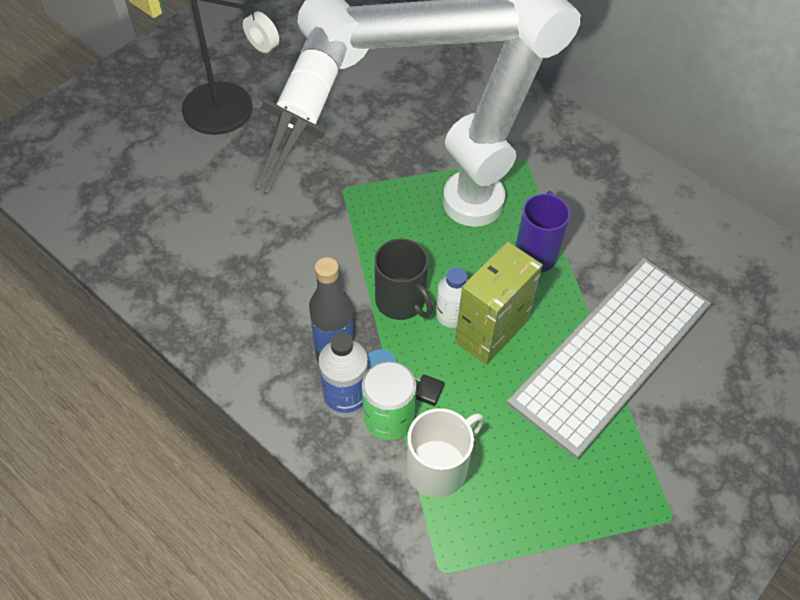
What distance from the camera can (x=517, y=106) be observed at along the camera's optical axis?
1.29 meters

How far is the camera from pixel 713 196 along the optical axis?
1.51 metres

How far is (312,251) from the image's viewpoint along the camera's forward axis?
1.44 metres

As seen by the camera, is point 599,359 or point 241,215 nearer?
point 599,359

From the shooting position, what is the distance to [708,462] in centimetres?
124.3

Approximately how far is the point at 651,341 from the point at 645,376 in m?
0.06

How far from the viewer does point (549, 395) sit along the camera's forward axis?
4.195ft

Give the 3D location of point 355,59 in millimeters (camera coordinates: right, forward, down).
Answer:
(-67, 1305, -363)

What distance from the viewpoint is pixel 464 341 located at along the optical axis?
1.32 meters

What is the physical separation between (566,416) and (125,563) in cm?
125.9

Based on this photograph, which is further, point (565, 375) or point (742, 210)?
point (742, 210)

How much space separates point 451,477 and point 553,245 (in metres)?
0.42

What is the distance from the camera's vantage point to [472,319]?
1.26 metres

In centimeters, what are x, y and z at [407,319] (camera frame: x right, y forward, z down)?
(1.2, 136.7, 3.1)

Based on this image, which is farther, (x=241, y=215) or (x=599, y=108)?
(x=599, y=108)

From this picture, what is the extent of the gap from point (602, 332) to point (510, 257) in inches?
8.39

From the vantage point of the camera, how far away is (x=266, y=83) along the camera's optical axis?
1651 millimetres
